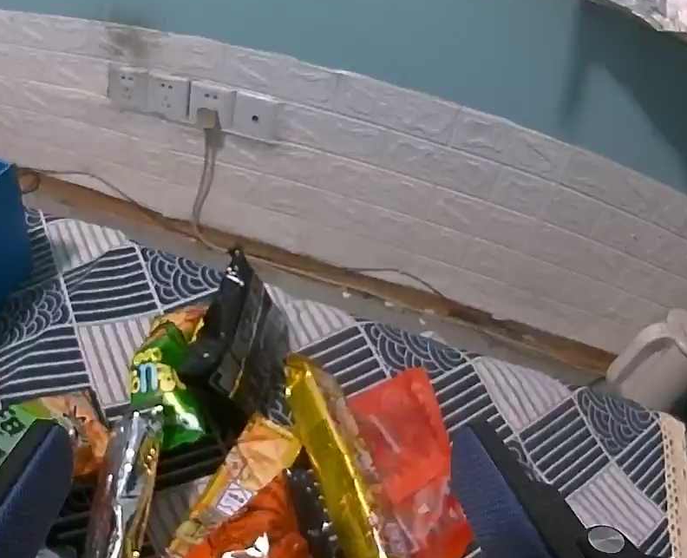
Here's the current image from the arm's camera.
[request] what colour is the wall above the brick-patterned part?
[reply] teal blue
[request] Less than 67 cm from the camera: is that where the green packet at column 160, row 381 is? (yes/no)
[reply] Yes.
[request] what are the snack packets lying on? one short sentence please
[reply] they're on a patterned cloth with dark blue and white patches.
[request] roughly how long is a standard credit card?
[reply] about 8.6 cm
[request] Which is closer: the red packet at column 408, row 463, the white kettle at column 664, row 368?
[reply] The red packet.
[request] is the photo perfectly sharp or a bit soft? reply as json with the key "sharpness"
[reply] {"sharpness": "a bit soft"}
